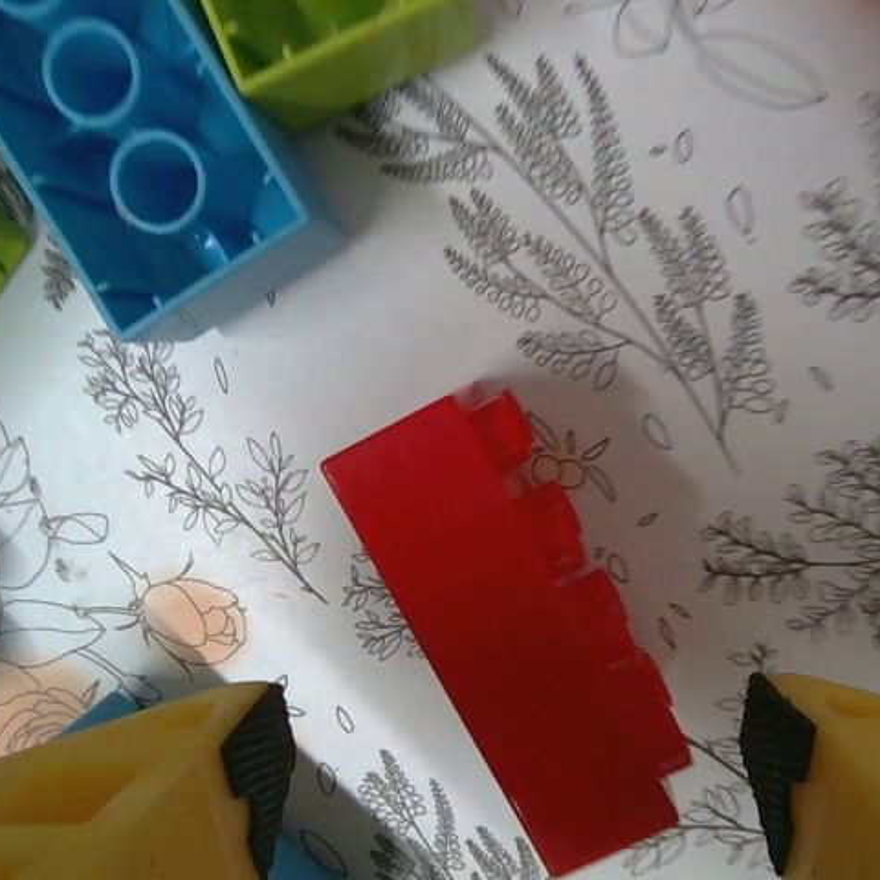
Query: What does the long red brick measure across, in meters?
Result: 0.03 metres
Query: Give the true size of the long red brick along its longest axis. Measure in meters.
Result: 0.06 metres
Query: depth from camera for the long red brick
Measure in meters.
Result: 0.09 metres
